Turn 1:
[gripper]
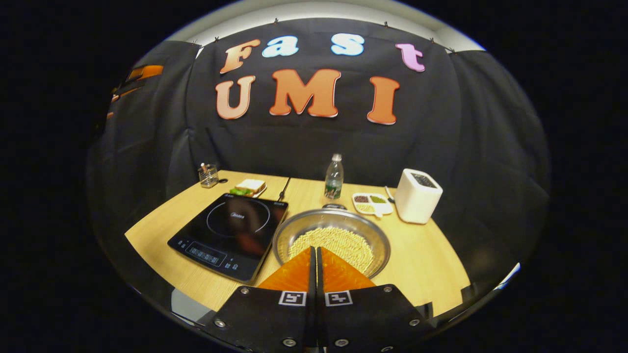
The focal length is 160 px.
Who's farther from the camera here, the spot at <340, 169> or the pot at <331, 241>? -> the spot at <340, 169>
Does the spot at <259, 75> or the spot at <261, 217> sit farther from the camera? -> the spot at <259, 75>
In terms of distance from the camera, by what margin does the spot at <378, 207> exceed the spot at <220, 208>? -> 157 millimeters
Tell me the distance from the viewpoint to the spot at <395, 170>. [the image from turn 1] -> 824 millimeters
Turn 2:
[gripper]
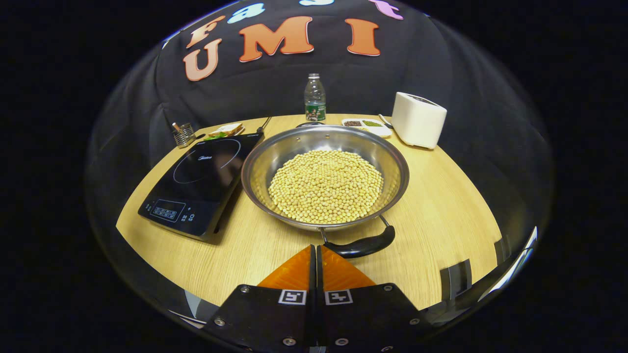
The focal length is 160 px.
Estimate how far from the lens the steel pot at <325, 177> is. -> 268 millimeters
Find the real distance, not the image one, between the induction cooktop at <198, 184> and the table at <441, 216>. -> 452 millimeters
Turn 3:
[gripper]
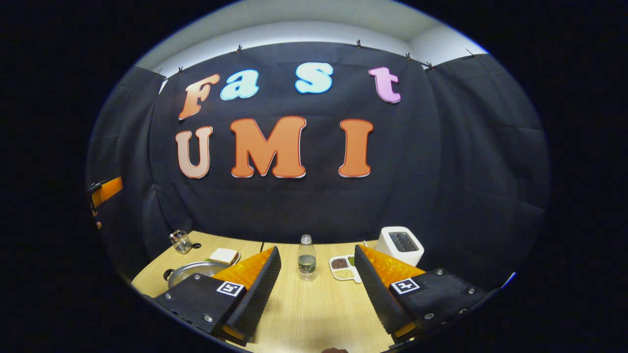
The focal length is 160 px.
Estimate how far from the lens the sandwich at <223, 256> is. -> 495 millimeters
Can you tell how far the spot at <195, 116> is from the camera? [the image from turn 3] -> 635 millimeters
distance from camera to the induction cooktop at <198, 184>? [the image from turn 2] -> 235 millimeters
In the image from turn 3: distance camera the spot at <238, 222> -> 731 millimeters
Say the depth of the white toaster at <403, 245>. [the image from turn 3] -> 411 millimeters
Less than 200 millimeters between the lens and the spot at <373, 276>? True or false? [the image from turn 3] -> true
